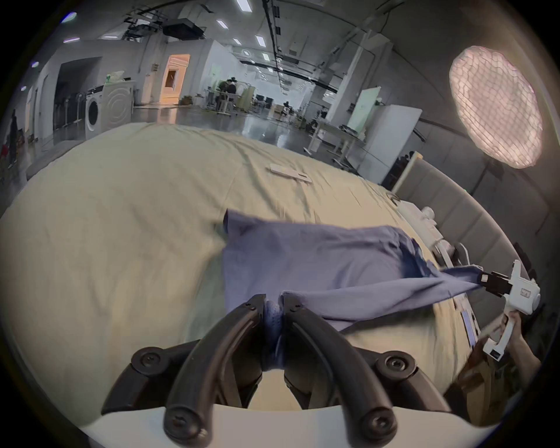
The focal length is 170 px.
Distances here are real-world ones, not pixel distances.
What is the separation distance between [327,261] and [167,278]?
0.247m

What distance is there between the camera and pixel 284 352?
0.083 metres

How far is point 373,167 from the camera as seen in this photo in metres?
2.785

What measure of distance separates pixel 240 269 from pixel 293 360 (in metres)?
0.152

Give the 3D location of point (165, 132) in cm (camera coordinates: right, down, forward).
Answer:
(-53.7, -43.2, 57.2)

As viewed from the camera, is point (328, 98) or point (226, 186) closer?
point (226, 186)

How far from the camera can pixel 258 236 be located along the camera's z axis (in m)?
0.264

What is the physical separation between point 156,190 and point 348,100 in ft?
20.344

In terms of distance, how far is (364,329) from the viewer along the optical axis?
0.203 metres

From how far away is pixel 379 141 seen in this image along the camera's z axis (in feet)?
8.739

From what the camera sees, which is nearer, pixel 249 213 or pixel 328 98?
pixel 249 213

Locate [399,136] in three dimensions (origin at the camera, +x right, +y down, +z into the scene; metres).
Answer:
(2.036, -1.522, 2.093)

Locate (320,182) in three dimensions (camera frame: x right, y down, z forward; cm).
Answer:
(15.4, -16.3, 60.7)

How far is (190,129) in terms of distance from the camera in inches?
26.67

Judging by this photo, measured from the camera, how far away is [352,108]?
436.4 centimetres

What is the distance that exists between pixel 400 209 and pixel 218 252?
86.2 cm

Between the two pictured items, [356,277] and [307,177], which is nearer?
[356,277]

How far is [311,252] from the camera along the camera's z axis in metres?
0.278

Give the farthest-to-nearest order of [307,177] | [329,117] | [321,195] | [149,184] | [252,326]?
[329,117] → [307,177] → [321,195] → [149,184] → [252,326]

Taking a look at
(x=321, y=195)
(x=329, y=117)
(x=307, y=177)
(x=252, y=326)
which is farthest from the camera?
(x=329, y=117)

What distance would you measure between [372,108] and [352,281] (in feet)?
13.551

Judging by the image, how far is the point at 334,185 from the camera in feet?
2.094

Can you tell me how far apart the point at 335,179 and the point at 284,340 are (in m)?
0.737
